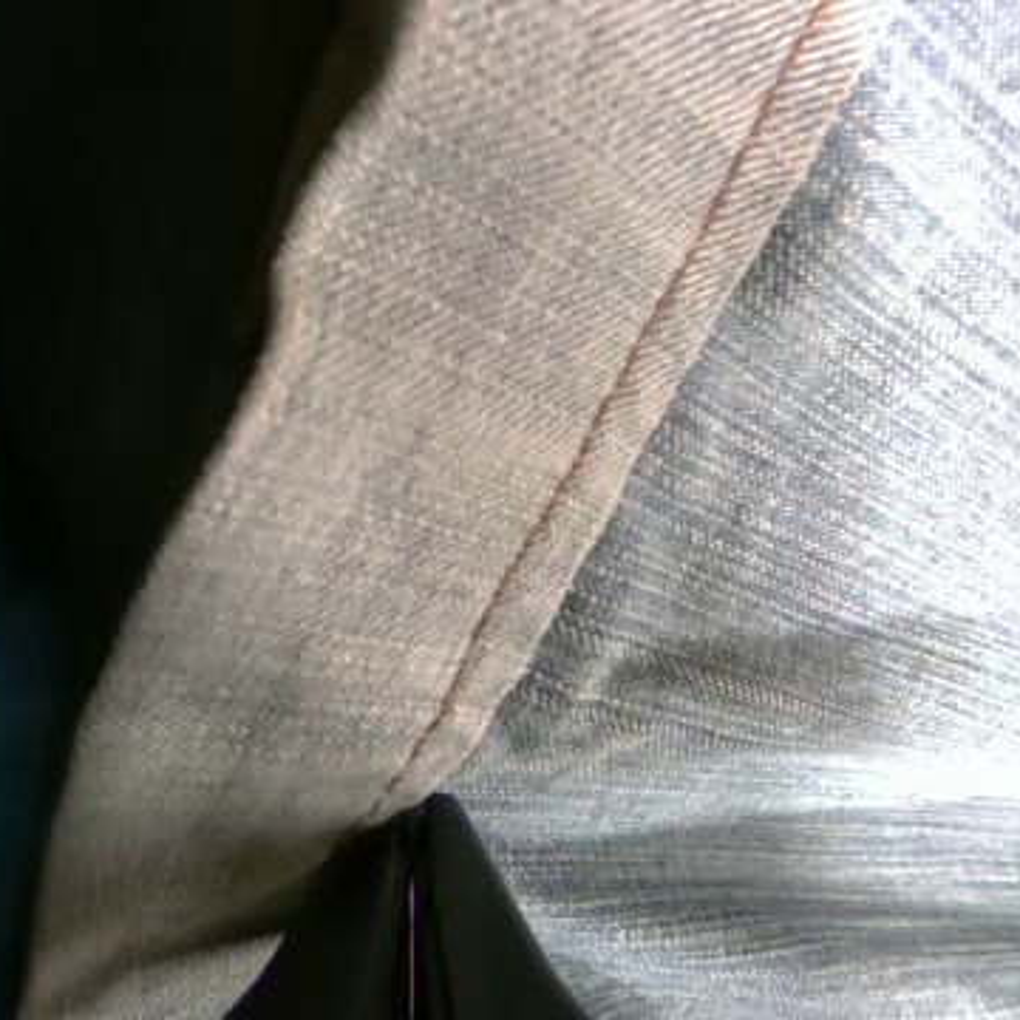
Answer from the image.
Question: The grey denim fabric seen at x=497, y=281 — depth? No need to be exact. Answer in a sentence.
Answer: The distance from the camera to the grey denim fabric seen at x=497, y=281 comes out to 0.07 m.

